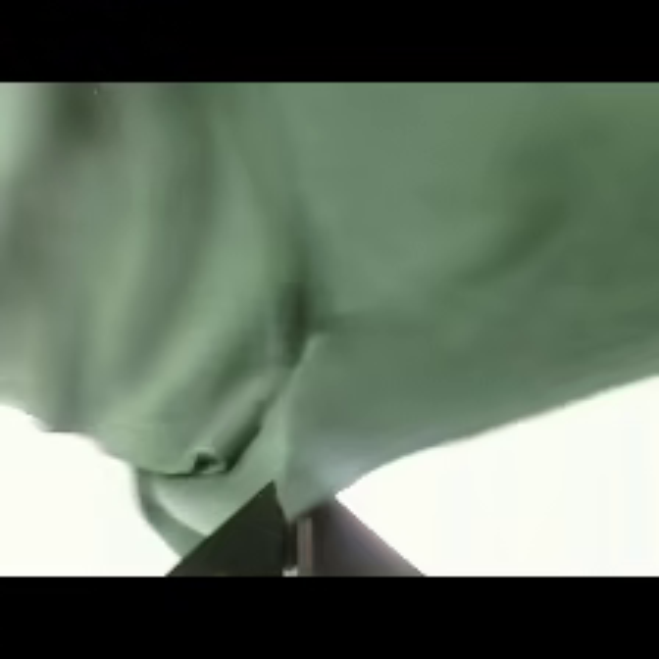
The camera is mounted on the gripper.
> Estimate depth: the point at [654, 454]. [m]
Approximately 0.191 metres.
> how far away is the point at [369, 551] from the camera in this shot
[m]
I'd say 0.143 metres.
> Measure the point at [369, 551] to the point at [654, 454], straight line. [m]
roughly 0.100 metres
